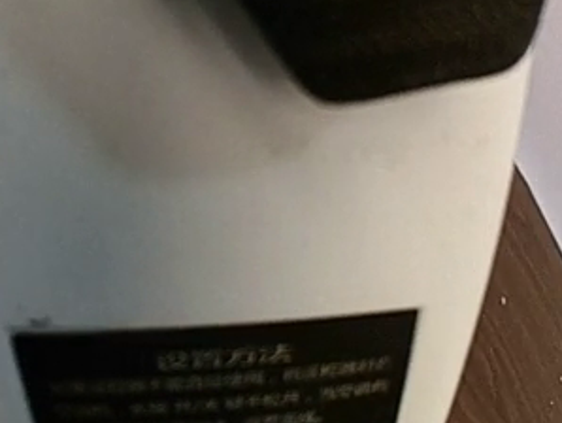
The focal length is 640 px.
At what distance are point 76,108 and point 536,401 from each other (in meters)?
0.540

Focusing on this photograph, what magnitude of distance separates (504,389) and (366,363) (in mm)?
462

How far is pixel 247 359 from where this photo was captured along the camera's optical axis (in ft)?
0.187

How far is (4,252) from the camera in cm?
4.8

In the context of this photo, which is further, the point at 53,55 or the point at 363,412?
the point at 363,412

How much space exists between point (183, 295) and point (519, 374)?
0.504 metres

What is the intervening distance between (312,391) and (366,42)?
3.5cm

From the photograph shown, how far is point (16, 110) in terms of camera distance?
0.043 m

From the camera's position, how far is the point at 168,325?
0.176 ft

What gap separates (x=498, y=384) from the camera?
1.537 feet

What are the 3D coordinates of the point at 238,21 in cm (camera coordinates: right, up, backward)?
(-0.3, 1.3, -4.3)

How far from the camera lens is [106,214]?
0.048 metres

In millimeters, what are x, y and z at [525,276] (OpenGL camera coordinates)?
(222, -62, -556)

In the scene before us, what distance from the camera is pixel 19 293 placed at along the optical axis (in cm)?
5.0

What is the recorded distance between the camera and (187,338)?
0.180 ft

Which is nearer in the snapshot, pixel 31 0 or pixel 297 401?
pixel 31 0

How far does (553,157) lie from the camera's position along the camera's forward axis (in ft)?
2.054

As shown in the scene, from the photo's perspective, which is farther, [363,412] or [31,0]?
[363,412]

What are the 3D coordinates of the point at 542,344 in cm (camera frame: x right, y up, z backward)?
(23.5, -12.2, -53.9)
